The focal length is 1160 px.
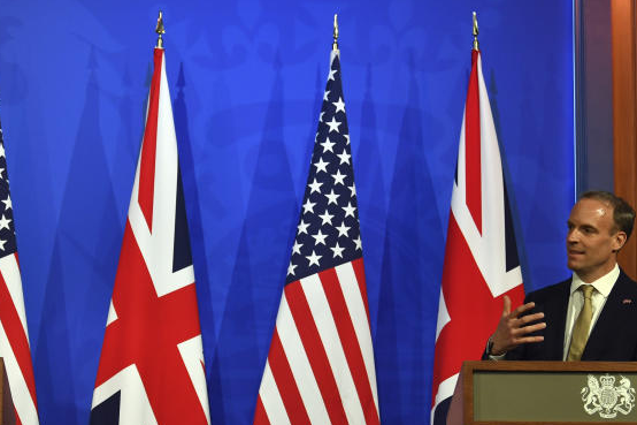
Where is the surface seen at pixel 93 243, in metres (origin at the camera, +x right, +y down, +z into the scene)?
(-0.93, 0.13, 4.77)

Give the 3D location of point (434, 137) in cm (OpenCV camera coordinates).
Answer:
(48, -31, 491)

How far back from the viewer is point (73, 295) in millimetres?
4732

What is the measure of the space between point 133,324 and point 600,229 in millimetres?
1797

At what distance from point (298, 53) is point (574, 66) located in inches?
45.2

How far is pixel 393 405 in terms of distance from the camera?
15.5 ft

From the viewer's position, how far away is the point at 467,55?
498 cm

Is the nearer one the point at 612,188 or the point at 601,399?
the point at 601,399

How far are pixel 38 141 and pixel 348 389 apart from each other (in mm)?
1662

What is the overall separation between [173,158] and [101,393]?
3.13 ft

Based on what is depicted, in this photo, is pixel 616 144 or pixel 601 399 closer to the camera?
pixel 601 399

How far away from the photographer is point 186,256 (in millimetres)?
4512

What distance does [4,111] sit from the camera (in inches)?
190

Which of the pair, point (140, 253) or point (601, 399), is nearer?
point (601, 399)

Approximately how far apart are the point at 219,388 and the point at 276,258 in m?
0.58

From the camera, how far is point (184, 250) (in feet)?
14.8

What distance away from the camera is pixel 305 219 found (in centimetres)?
455

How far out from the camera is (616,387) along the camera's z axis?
9.20 ft

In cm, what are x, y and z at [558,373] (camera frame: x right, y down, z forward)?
(57, 38, 279)

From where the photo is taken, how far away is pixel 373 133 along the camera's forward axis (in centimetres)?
491

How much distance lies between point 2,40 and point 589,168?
8.17ft
